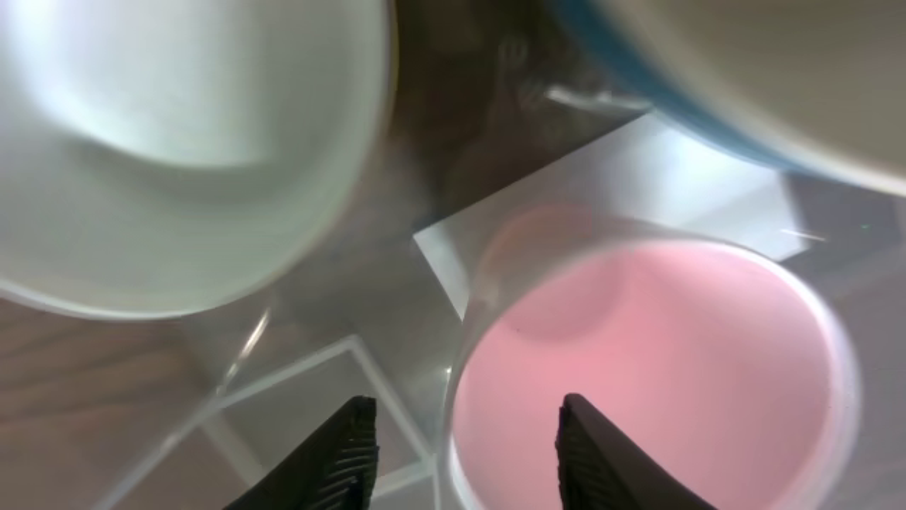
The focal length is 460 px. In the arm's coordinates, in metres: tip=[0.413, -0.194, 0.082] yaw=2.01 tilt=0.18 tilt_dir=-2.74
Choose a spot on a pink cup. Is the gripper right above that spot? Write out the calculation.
Pink cup: at (630, 313)
Spot straight below the gripper: (452, 287)
Offset right in the image ≈ 0.065 m
Offset up in the image ≈ -0.006 m
Image right, in the arm's axes = (cos(yaw), sin(yaw)) = (cos(2.01), sin(2.01)) = (-0.425, 0.905)
Image up, in the arm's axes = (-sin(yaw), cos(yaw)) = (-0.905, -0.425)
Move = offset right × image right + offset up × image up = 0.065 × (-0.425, 0.905) + (-0.006) × (-0.905, -0.425) = (-0.022, 0.061) m
New position = tip + move = (0.413, -0.194) + (-0.022, 0.061) = (0.391, -0.133) m
Length of the move = √((-0.022)² + 0.061²) = 0.065 m
Lined up (within 0.02 m)? 0.065 ≥ 0.02, so no
